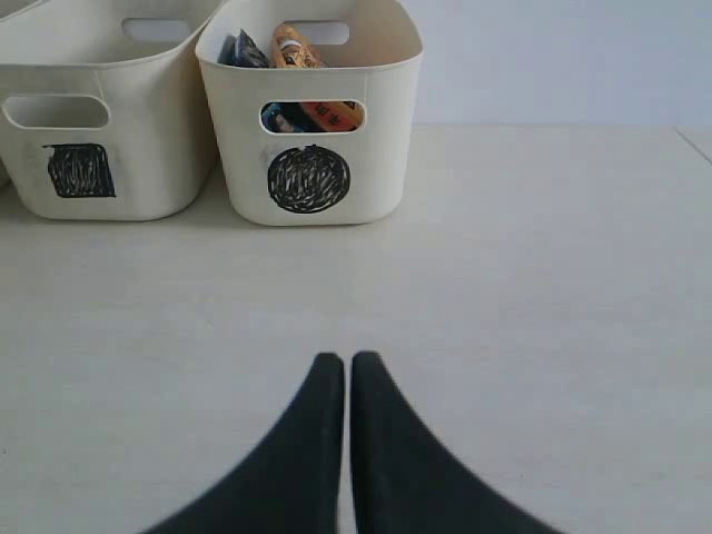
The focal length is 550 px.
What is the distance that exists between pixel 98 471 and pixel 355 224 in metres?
0.28

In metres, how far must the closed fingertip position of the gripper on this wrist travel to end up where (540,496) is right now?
0.21

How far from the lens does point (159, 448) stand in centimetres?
30.7

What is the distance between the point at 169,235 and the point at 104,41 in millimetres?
270

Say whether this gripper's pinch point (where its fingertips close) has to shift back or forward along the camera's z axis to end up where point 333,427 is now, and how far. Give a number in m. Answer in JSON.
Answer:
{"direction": "back", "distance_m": 0.035}

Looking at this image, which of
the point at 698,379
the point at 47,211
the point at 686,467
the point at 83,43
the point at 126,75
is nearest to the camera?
the point at 686,467

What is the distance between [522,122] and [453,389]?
1.412ft

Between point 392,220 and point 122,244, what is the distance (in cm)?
23.3

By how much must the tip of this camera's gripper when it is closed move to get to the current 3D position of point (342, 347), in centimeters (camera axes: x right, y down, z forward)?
(-0.8, 3.9, 24.9)

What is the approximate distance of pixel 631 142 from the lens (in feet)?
2.06

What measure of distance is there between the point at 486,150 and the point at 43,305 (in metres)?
0.45

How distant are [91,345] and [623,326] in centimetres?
36.4

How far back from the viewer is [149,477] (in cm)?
29.3

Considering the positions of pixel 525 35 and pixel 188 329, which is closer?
pixel 188 329

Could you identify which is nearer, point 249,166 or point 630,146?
point 249,166

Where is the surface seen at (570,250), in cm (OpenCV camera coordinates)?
(18.0, 0.7, 45.9)

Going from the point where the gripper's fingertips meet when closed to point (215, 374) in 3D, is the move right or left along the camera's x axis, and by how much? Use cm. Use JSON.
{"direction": "left", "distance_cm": 8.8}

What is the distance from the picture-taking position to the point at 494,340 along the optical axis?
1.228ft

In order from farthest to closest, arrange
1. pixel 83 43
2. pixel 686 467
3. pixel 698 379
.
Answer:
pixel 83 43
pixel 698 379
pixel 686 467

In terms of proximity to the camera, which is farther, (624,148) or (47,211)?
(624,148)

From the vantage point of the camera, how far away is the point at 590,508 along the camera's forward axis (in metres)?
0.28

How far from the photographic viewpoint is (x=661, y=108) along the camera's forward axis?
652 millimetres

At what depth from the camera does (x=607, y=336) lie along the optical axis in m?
0.38

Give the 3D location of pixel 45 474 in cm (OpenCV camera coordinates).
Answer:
(-16.5, 12.4, 29.5)

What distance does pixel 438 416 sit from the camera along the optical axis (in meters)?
0.32

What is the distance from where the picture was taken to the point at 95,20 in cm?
59.1

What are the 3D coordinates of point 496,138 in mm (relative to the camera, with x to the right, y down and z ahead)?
(166, -121, 641)
